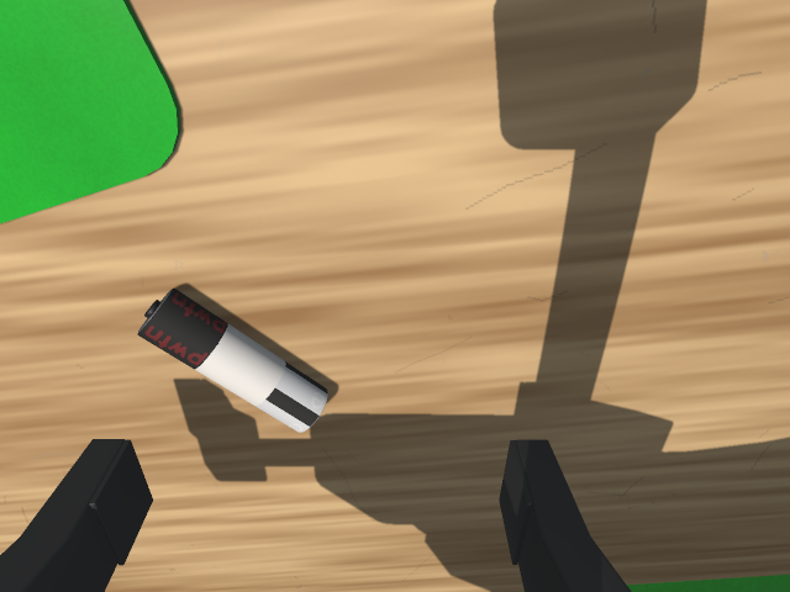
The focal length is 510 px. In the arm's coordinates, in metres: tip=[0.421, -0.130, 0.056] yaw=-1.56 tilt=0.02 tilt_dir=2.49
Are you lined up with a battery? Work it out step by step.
Battery: at (233, 360)
Spot straight below the gripper: (336, 389)
Gap right in the image ≈ -0.024 m
Gap up in the image ≈ 0.021 m
Image right, in the arm's axes = (cos(yaw), sin(yaw)) = (cos(-1.56), sin(-1.56)) = (0.011, -1.000)
Image up, in the arm's axes = (-sin(yaw), cos(yaw)) = (1.000, 0.011)
Move = gap right × image right + gap up × image up = -0.024 × (0.011, -1.000) + 0.021 × (1.000, 0.011) = (0.021, 0.024) m
New position = tip + move = (0.421, -0.130) + (0.021, 0.024) = (0.442, -0.106) m
Distance to move = √(0.021² + 0.024²) = 0.032 m
Lined up (within 0.02 m)? 0.032 ≥ 0.02, so no
